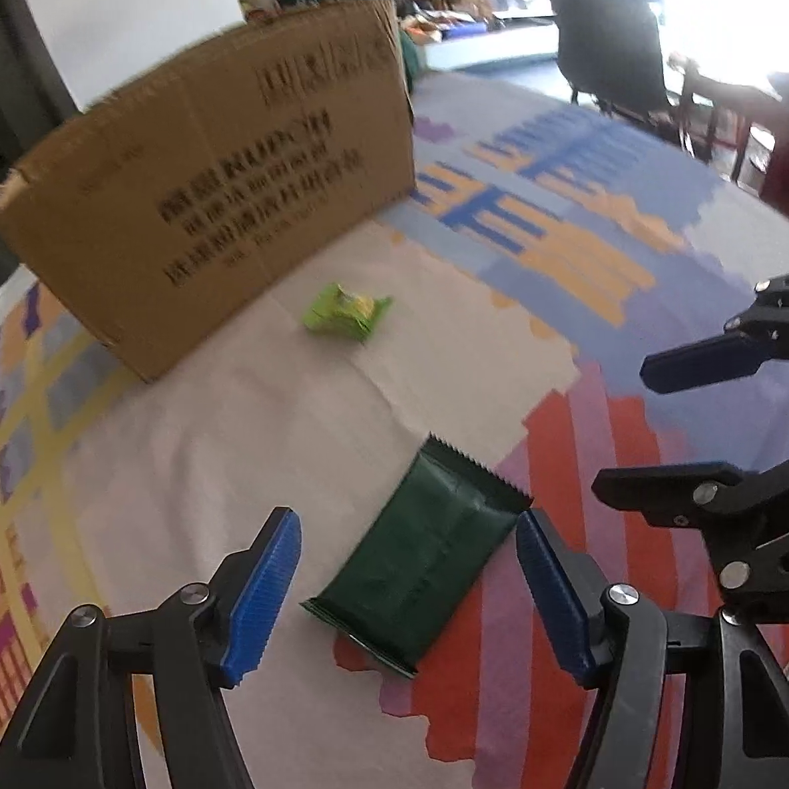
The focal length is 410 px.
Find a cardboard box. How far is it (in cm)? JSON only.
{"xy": [214, 204], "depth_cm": 16.5}
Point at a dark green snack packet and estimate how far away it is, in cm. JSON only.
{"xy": [423, 560], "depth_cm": 14.5}
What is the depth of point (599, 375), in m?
0.181
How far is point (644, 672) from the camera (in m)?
0.050
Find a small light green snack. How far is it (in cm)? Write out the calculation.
Location: (347, 310)
Endpoints: (339, 335), (351, 292)
Span in pixels = sqrt((351 - 339)^2 + (335 - 292)^2) = 45 px
Real span ≈ 2.3 cm
Depth = focal length * real span / span in pixels = 410 * 2.3 / 45 = 21.0 cm
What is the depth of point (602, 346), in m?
0.187
